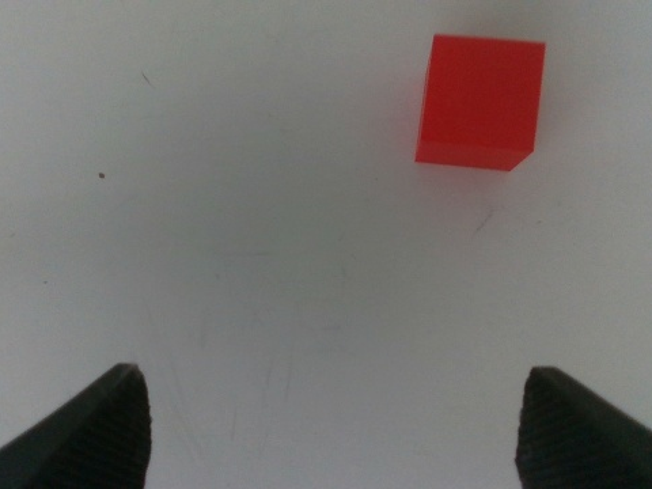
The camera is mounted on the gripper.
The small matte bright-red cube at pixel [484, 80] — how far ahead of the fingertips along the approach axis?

The small matte bright-red cube at pixel [484, 80]: 17.7 centimeters.

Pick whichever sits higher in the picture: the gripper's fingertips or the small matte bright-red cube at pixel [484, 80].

In the picture, the small matte bright-red cube at pixel [484, 80] appears higher than the gripper's fingertips.

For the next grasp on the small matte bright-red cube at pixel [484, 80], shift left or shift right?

Confirmed: right.

